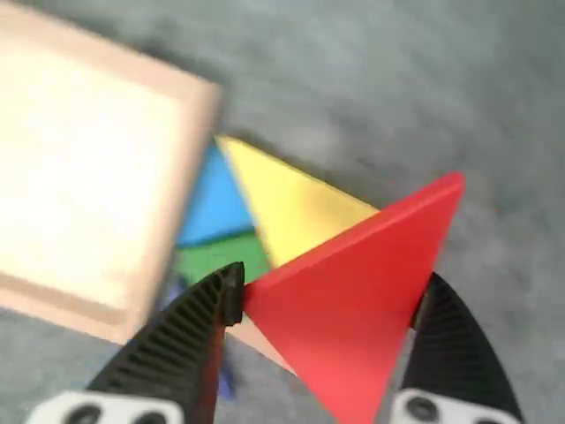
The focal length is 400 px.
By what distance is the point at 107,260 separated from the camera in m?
0.17

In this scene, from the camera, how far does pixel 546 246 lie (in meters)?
0.18

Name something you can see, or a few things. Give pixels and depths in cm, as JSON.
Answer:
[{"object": "yellow triangle", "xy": [282, 207], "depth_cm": 16.4}, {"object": "red triangle", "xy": [361, 301], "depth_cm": 11.6}]

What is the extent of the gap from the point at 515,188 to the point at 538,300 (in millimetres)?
58

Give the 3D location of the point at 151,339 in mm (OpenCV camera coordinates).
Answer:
(-29, 30, 92)

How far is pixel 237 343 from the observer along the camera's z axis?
0.19 meters

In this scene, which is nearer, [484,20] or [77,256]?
[484,20]

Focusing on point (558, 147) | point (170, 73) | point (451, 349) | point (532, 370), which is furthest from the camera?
point (532, 370)

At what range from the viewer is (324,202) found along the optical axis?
0.16m

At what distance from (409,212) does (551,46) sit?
108mm

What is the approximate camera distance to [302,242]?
0.556ft

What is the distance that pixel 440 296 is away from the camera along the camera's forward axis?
0.11 meters

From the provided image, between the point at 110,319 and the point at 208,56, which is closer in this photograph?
the point at 208,56

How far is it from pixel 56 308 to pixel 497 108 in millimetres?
201

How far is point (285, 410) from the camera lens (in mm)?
204

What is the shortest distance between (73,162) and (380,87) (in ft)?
0.41

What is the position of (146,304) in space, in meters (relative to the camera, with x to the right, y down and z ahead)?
(-0.057, 0.043, 0.176)

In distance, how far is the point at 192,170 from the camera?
0.16 metres
